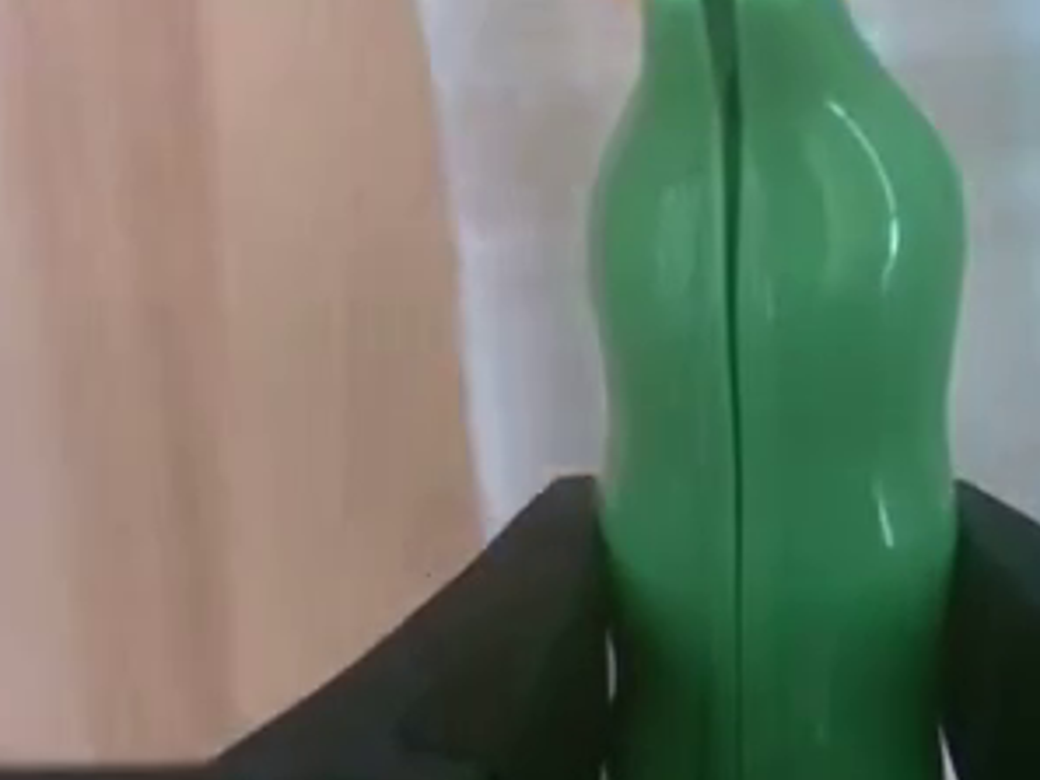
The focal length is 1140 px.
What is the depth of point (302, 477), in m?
0.193
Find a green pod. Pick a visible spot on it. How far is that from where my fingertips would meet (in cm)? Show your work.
Where the fingertips would meet: at (760, 553), depth ≈ 10.9 cm
Green pod: at (775, 204), depth ≈ 8.0 cm
Forward = object depth − fingertip depth = 8.0 − 10.9 = -2.9 cm
Right of the fingertips ≈ -0.2 cm
Down from the fingertips ≈ -2.9 cm
Distance = √(forward² + right² + down²) = √((-2.9)² + (-0.2)² + (-2.9)²) = 4.1 cm
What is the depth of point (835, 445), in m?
0.081
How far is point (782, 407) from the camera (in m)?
0.081
